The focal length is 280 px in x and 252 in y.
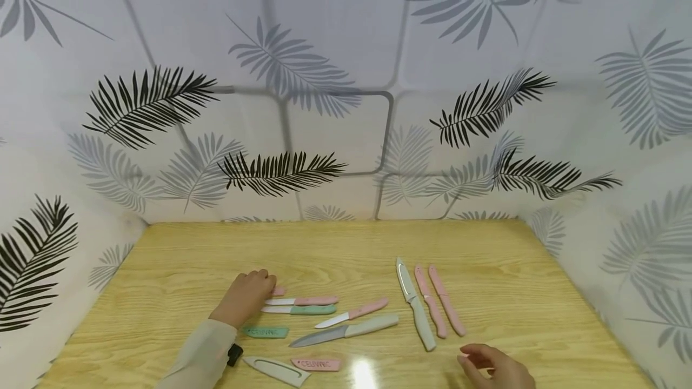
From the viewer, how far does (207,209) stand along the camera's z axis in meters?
0.677

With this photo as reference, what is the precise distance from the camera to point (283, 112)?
0.493 metres

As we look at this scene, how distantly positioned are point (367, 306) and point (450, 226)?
13.55 inches

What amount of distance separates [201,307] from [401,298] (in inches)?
15.69

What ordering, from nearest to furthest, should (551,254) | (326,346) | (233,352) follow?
(233,352), (326,346), (551,254)

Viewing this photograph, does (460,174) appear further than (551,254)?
No

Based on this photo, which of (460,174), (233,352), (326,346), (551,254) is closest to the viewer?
(233,352)

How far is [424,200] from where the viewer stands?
2.251ft

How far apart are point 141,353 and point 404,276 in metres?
0.509

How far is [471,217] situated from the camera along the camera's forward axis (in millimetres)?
756

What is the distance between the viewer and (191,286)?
58.6 cm

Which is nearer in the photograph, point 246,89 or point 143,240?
point 246,89

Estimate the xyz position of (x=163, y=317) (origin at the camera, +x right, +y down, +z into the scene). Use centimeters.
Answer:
(-34.7, 26.0, 53.4)

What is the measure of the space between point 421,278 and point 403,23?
1.713ft

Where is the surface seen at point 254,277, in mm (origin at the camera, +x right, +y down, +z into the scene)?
(-169, 169, 521)

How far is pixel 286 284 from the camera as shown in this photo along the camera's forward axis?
1.930 feet

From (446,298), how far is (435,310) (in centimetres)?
4.0

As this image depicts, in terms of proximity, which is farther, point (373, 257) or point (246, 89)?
point (373, 257)

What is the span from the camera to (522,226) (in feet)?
2.448

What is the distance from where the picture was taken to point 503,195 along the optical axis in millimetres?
678

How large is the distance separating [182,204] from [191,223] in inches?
3.26

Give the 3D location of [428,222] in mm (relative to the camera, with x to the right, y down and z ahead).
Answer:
(228, 81, 758)

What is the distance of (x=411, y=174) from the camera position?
1.996 ft
